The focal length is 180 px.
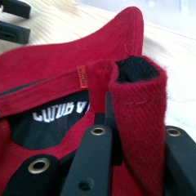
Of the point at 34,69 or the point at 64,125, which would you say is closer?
the point at 64,125

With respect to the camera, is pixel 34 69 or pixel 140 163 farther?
pixel 34 69

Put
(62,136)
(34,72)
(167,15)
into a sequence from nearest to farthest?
(62,136) < (167,15) < (34,72)

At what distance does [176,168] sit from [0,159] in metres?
0.145

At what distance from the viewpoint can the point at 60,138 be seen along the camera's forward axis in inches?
6.24

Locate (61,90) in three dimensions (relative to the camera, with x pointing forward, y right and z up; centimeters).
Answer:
(17.1, -3.4, 0.7)

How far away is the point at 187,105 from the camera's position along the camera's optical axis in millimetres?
143

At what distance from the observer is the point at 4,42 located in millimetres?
292

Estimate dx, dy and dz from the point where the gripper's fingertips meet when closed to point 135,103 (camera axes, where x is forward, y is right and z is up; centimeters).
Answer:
(-5.2, -0.4, 0.5)

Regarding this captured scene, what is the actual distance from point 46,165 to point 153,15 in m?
0.194

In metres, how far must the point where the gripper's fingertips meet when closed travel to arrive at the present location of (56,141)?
0.077

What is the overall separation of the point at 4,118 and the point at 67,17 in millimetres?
187

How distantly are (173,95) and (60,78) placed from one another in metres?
0.103

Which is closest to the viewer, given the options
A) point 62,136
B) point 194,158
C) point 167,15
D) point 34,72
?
point 194,158

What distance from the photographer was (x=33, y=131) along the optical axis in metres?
0.169

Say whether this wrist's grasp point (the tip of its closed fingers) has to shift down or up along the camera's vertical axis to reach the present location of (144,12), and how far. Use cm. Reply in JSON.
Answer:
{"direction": "up", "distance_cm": 10.6}

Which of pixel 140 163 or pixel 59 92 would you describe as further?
pixel 59 92

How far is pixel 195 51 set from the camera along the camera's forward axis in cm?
17.1

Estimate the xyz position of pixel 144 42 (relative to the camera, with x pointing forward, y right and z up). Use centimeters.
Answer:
(20.0, 5.3, 6.3)

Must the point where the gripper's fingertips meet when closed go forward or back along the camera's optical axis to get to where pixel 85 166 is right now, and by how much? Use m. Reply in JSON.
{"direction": "back", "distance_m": 0.054}

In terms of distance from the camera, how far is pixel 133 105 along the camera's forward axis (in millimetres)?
60

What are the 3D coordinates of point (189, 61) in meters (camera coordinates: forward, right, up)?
(0.167, 0.090, 0.036)

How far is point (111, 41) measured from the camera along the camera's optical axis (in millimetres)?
186

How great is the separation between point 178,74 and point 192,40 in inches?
1.91

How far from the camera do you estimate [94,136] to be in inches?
2.96

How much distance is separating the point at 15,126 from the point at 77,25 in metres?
0.166

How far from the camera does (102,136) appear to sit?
0.075 m
